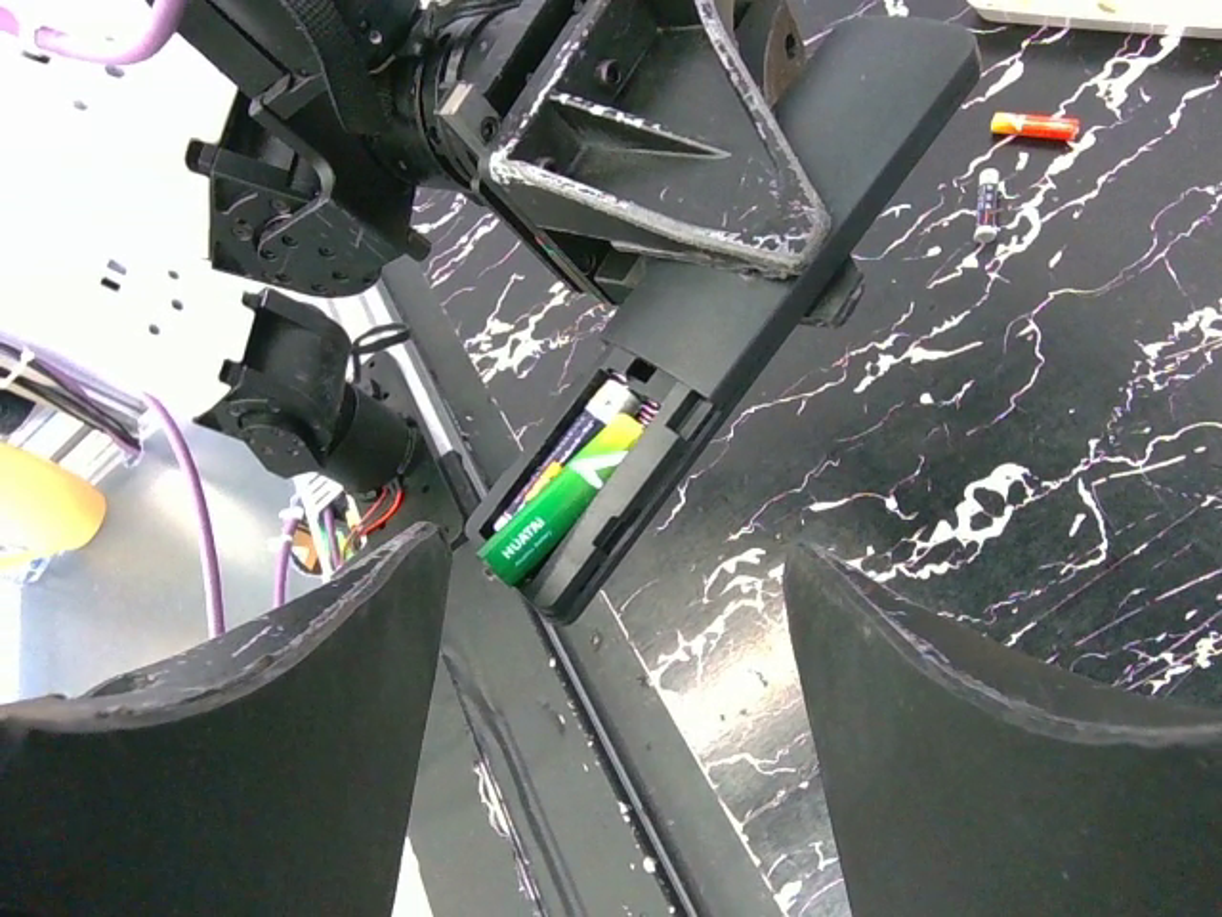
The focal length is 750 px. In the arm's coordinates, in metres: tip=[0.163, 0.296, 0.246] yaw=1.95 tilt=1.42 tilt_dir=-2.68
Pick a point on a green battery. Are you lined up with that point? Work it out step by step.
Green battery: at (516, 553)
Going straight down, the gripper lands at: (609, 564)
Offset right in the image ≈ -0.016 m
Offset up in the image ≈ 0.002 m
Image right, in the arm's axes = (cos(yaw), sin(yaw)) = (cos(1.95), sin(1.95)) = (-0.370, 0.929)
Image up, in the arm's axes = (-sin(yaw), cos(yaw)) = (-0.929, -0.370)
Move = offset right × image right + offset up × image up = -0.016 × (-0.370, 0.929) + 0.002 × (-0.929, -0.370) = (0.004, -0.016) m
New position = tip + move = (0.163, 0.296) + (0.004, -0.016) = (0.167, 0.280) m
Length of the move = √(0.004² + (-0.016)²) = 0.016 m
Lined up (within 0.02 m)? 0.016 < 0.02, so yes
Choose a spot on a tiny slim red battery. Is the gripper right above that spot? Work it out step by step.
Tiny slim red battery: at (1020, 125)
Going straight down, the gripper lands at: (609, 564)
Offset right in the image ≈ 0.142 m
Offset up in the image ≈ 0.304 m
Image right, in the arm's axes = (cos(yaw), sin(yaw)) = (cos(1.95), sin(1.95)) = (-0.370, 0.929)
Image up, in the arm's axes = (-sin(yaw), cos(yaw)) = (-0.929, -0.370)
Move = offset right × image right + offset up × image up = 0.142 × (-0.370, 0.929) + 0.304 × (-0.929, -0.370) = (-0.335, 0.019) m
New position = tip + move = (0.163, 0.296) + (-0.335, 0.019) = (-0.172, 0.315) m
Length of the move = √((-0.335)² + 0.019²) = 0.336 m
Lined up (within 0.02 m)? 0.336 ≥ 0.02, so no
